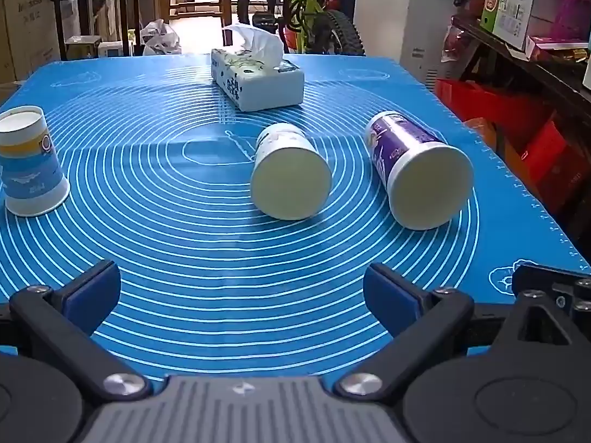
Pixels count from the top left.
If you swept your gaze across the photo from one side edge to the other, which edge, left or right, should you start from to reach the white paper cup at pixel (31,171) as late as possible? right
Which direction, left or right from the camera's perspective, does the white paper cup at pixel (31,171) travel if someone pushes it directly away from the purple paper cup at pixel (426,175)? left
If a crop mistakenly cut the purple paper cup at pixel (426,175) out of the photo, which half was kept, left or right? left
